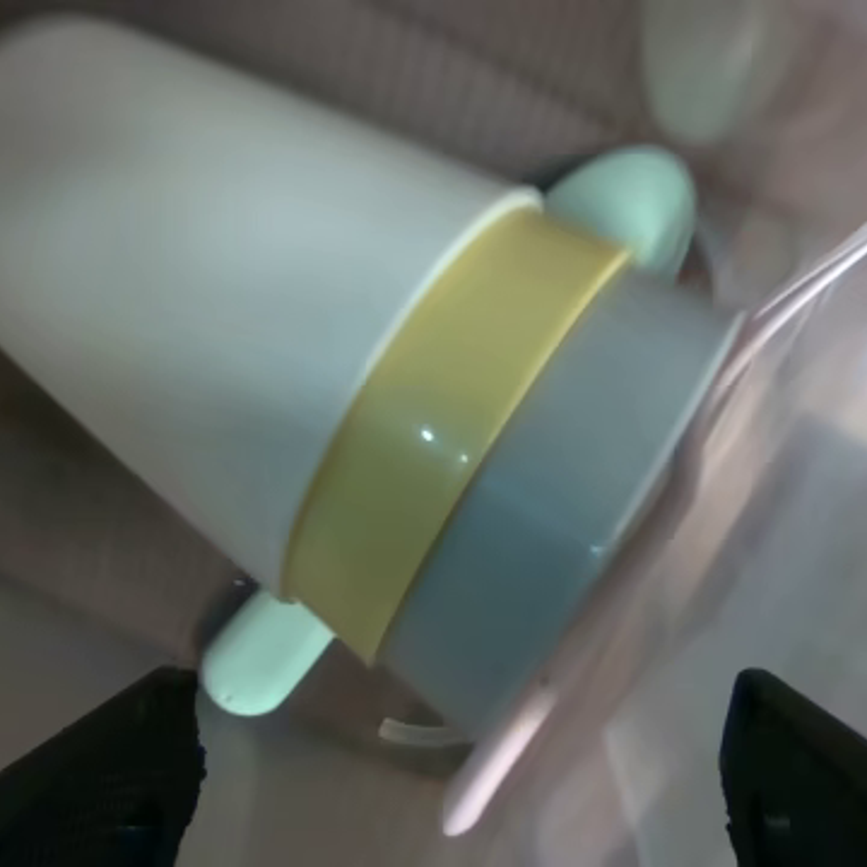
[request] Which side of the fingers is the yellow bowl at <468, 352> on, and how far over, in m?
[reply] Right: 0.003 metres
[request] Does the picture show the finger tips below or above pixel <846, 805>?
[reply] Above
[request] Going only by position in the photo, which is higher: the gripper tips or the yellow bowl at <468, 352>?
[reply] The yellow bowl at <468, 352>
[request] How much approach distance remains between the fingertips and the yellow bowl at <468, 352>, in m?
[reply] 0.022 metres
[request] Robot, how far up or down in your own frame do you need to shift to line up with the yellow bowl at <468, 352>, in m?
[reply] Up: 0.038 metres
